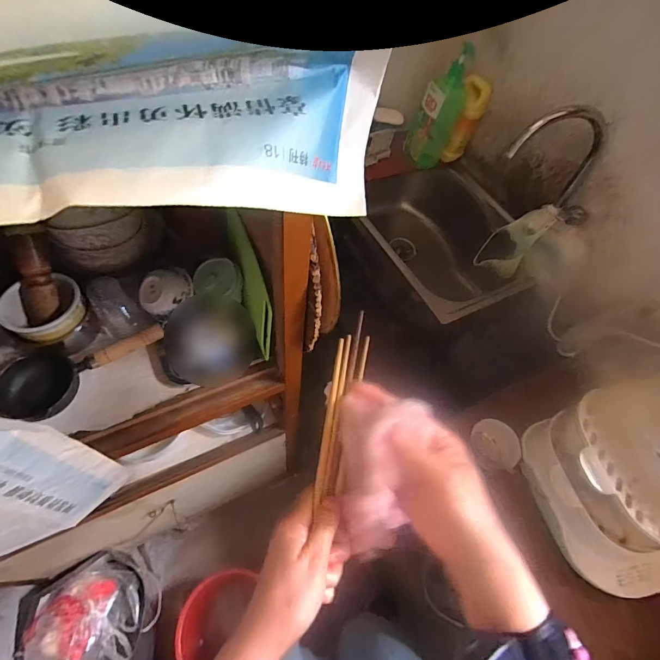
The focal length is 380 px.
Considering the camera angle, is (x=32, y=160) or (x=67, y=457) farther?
(x=67, y=457)

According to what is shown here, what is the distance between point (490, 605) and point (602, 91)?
92.3cm

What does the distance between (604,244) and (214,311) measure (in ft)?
2.713

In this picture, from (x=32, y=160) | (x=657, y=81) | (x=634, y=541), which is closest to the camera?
(x=32, y=160)

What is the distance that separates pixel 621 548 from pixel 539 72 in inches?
36.61

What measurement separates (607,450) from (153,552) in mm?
1264

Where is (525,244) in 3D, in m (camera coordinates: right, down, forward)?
(0.472, -0.207, 0.923)

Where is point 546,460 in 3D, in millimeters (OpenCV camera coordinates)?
(354, 213, 625)

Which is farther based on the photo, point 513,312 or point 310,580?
point 513,312

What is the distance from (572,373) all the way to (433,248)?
1.632 feet

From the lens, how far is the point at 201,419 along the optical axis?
621 millimetres

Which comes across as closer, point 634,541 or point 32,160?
point 32,160

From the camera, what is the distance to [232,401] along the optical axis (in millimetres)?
631

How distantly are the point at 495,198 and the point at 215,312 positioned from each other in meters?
0.838

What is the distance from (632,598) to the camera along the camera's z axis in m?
0.578

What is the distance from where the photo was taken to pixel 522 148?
0.938 metres

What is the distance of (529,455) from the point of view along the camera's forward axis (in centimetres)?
66.5

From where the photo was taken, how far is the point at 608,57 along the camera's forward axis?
2.426ft

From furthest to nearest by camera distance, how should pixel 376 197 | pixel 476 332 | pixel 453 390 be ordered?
pixel 453 390 > pixel 476 332 > pixel 376 197

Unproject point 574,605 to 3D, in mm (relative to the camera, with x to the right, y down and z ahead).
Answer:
(392, 442, 612)

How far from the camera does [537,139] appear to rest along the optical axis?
0.903 meters

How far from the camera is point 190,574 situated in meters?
1.234

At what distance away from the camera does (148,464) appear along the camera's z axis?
76.4 centimetres
